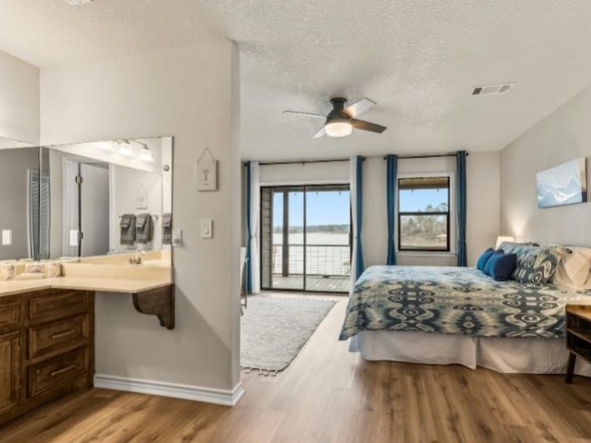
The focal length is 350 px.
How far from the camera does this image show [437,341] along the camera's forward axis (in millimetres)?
3203

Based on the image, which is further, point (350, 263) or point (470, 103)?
point (350, 263)

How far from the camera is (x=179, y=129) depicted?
2.63 meters

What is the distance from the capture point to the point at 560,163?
371 cm

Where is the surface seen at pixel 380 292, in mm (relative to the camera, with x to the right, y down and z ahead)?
(805, 674, 3330)

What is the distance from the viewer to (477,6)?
2075 mm

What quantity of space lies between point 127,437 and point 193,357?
611mm

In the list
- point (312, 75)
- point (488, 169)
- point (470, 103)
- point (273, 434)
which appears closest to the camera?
point (273, 434)

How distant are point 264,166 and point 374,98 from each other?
3.58m

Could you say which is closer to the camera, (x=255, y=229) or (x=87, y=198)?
(x=87, y=198)

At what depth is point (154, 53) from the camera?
267 cm

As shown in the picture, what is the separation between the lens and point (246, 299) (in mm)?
5377

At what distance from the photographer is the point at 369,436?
2102 mm

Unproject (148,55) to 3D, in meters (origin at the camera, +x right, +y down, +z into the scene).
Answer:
(-1.12, -1.26, 2.68)

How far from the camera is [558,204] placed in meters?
3.69

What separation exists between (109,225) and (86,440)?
1.51 m

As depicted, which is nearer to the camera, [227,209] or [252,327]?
[227,209]

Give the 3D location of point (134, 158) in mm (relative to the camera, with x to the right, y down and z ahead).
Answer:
(-1256, -494, 2755)

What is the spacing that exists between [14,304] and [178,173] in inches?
52.6

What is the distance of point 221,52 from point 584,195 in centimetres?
340

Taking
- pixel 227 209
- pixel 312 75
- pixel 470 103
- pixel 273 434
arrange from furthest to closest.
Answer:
pixel 470 103 → pixel 312 75 → pixel 227 209 → pixel 273 434

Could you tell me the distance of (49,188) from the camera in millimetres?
2918

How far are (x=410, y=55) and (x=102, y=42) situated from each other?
2.26 m
